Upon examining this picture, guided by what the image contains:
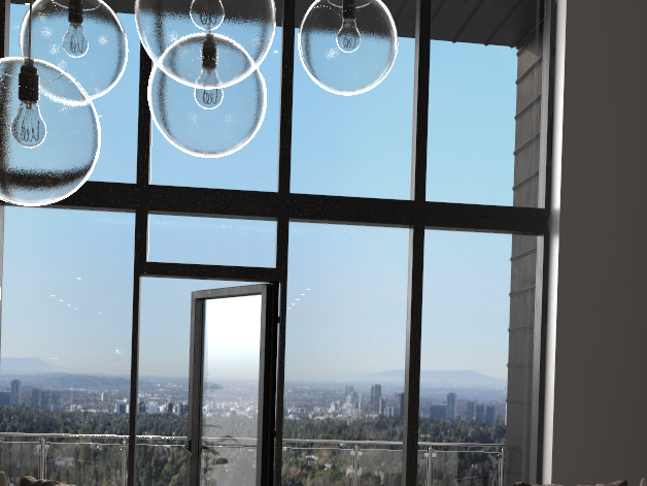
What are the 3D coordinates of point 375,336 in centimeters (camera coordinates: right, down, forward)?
(33, 59, 573)

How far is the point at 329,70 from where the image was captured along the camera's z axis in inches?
85.8

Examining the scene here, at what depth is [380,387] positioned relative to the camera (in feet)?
18.6

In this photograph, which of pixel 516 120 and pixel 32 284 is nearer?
pixel 32 284

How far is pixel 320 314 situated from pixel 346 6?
369 cm

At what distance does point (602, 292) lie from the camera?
5.68 metres

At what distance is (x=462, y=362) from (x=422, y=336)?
0.31 meters

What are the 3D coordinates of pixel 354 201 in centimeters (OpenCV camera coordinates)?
(20, -25, 573)

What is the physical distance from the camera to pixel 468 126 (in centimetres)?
602

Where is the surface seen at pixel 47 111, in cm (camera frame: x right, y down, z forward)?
(-43, -20, 148)

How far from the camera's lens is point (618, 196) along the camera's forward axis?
5784mm

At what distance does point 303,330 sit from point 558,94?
2.20 m

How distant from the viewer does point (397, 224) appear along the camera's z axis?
18.9ft

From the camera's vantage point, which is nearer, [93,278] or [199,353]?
[93,278]

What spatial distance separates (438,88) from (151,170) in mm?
1899

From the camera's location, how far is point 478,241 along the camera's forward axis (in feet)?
19.4

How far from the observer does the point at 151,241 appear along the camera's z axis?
5.64m

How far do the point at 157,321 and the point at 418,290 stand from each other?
17.8 metres

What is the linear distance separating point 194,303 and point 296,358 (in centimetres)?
97

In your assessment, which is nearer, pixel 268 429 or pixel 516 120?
pixel 268 429

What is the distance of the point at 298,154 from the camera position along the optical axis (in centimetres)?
584
